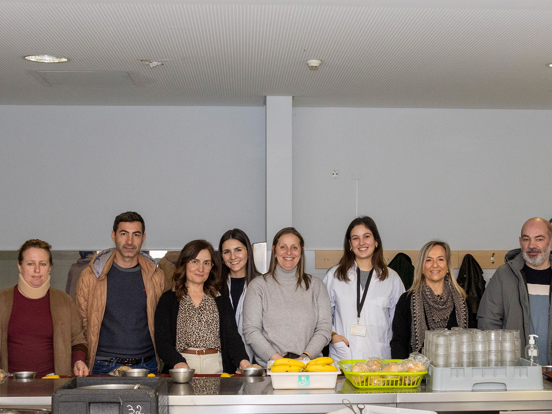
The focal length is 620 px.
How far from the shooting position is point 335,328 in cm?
354

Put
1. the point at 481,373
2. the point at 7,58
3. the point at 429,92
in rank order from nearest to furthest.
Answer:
the point at 481,373 < the point at 7,58 < the point at 429,92

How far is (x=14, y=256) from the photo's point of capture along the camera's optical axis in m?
5.38

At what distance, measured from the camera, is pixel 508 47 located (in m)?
3.76

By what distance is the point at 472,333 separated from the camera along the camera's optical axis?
8.24 ft

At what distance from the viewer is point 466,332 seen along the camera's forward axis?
2.53 metres

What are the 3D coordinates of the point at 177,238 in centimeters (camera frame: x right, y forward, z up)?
(-87, 549, -27)

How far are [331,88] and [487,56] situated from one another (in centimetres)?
125

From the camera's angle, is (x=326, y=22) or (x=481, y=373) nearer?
(x=481, y=373)

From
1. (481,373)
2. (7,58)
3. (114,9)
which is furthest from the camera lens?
(7,58)

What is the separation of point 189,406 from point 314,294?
118 cm

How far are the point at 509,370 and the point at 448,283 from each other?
1.02 metres

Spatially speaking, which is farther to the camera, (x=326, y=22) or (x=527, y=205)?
(x=527, y=205)

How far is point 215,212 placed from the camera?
5.51 metres

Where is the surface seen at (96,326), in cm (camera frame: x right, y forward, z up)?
(-102, 356, -68)

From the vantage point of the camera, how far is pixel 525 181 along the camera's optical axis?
564 cm

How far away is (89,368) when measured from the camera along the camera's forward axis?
3516mm

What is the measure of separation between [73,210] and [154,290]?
211 cm

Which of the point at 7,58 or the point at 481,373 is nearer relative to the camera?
the point at 481,373

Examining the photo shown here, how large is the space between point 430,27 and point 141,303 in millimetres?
2258

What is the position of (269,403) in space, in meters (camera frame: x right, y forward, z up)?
(-0.02, 2.36, -0.74)

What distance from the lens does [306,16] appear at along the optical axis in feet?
10.7

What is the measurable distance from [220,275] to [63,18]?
1642mm
